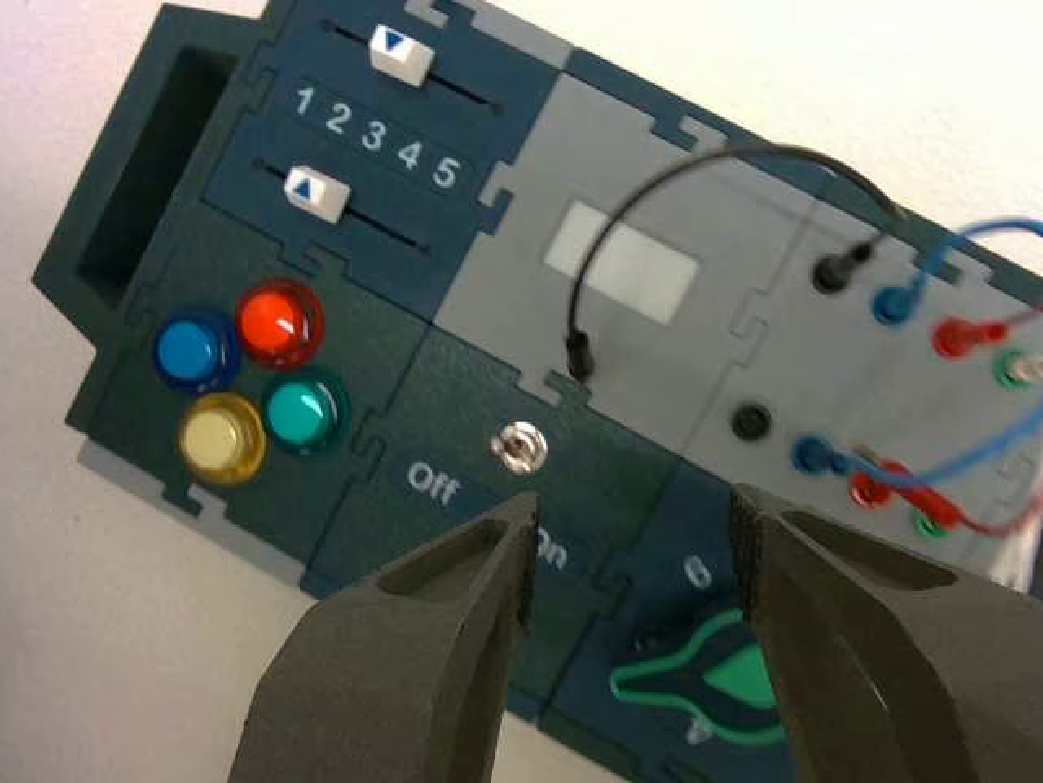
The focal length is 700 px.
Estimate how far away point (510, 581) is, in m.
0.110
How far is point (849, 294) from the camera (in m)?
0.235
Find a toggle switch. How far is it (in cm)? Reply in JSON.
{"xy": [517, 449], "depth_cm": 24.4}
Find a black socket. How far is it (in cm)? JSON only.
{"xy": [836, 271], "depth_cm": 23.2}
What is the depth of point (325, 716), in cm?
6.8
